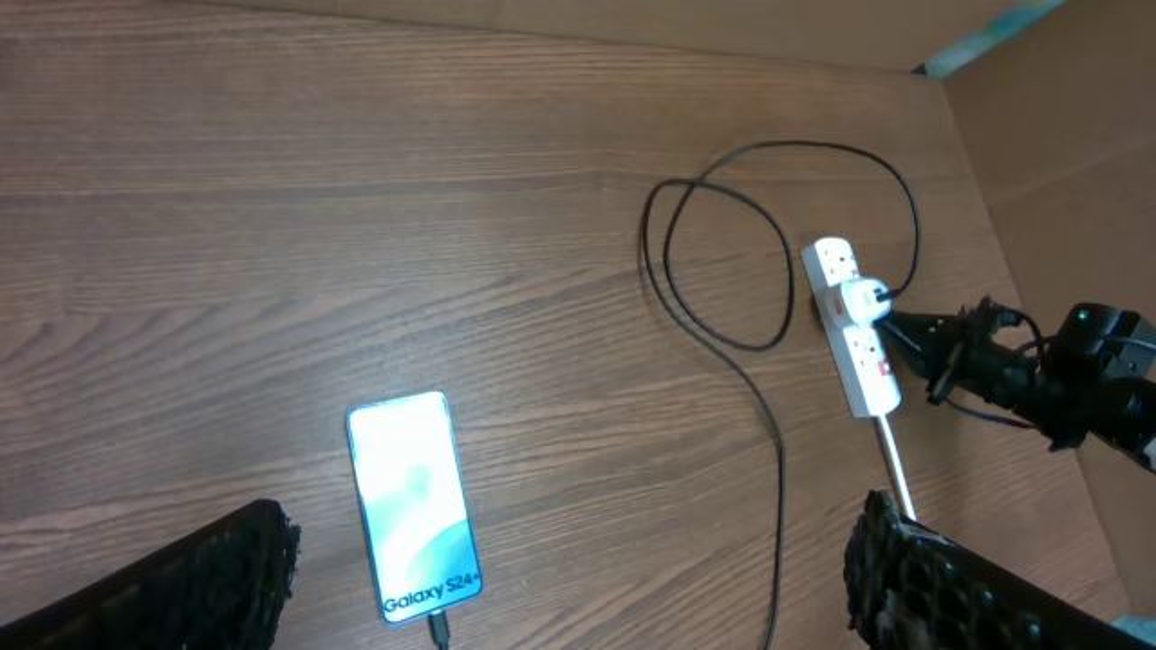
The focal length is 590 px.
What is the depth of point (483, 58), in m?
0.57
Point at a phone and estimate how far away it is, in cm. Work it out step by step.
Position in the image: (419, 531)
Opposite edges: (392, 399), (434, 610)
Size in the image = √((434 − 392)² + (610 − 399)²) = 215 px
Real size ≈ 15.9 cm
Distance = focal length × real size ÷ size in the image = 590 × 15.9 ÷ 215 = 43.6 cm
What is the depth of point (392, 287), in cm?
48.1
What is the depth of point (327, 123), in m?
0.49
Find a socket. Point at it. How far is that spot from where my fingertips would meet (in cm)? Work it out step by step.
Where the fingertips would meet: pixel (573, 533), depth ≈ 9.5 cm
Socket: pixel (828, 255), depth ≈ 67.0 cm
Ahead = object depth − fingertip depth = 67.0 − 9.5 = 57.5 cm
Right of the fingertips ≈ 28.5 cm
Down from the fingertips ≈ -11.4 cm
Straight-line distance = √(ahead² + right² + down²) = √(57.5² + 28.5² + (-11.4)²) = 65.2 cm
